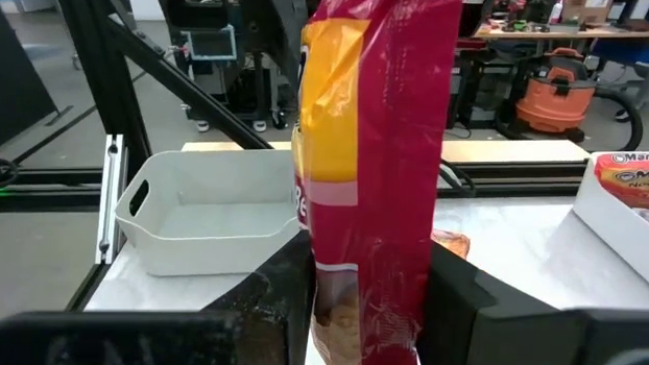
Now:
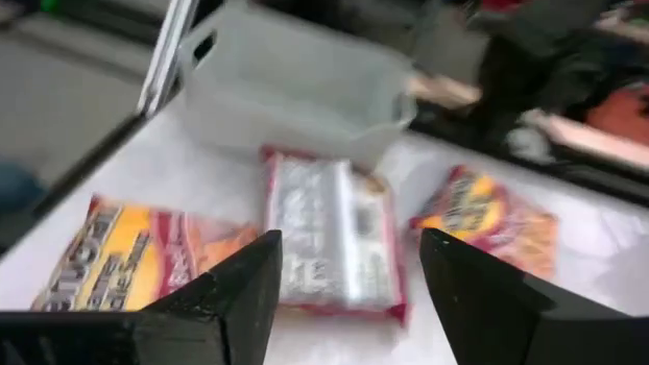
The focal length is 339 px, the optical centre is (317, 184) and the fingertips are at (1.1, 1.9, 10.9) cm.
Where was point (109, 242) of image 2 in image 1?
out of view
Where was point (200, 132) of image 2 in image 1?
[154, 267]
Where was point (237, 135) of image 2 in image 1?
[184, 260]
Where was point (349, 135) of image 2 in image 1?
[269, 233]
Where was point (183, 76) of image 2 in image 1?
[124, 231]
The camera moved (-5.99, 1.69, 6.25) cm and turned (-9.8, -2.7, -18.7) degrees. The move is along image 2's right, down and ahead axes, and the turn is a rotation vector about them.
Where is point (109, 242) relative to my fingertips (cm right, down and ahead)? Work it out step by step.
In image 1: out of view, so can't triangulate
Estimated depth ≈ 18.1 cm
Right of the camera ≈ -11.3 cm
Down from the camera ≈ 3.2 cm
Offset = (right, down, depth) - fingertips = (-11.3, 3.2, 18.1) - (1.1, 1.9, 10.9) = (-12.4, 1.3, 7.2) cm
Between the fingers? no
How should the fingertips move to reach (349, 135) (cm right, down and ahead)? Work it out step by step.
In image 1: (269, 233)
Lens distortion: small
Corrected for the turn = (269, 233) rotated by (9.8, 2.7, 18.7) degrees = (282, 160)
Disparity in x = 282 - 349 = -67 px
Pixels from centre = 282 - 317 = -35 px
Depth = (focal length · move right - pixels from centre · move ahead) / disparity = (339 · (-5.99) - (-35) · 6.25) / (-67) = (-2030.61 - (-218.75)) / (-67) = -1811.86 / (-67) = 27.0 cm
Right of the camera = (x - centre x) · depth / focal length = (349 - 317) · 27.0 / 339 = 2.5 cm
Down from the camera = (y - centre y) · depth / focal length = (135 - 184) · 27.0 / 339 = -3.9 cm
Offset = (right, down, depth) - fingertips = (2.5, -3.9, 27.0) - (1.1, 1.9, 10.9) = (1.4, -5.8, 16.1) cm
Between the fingers? no
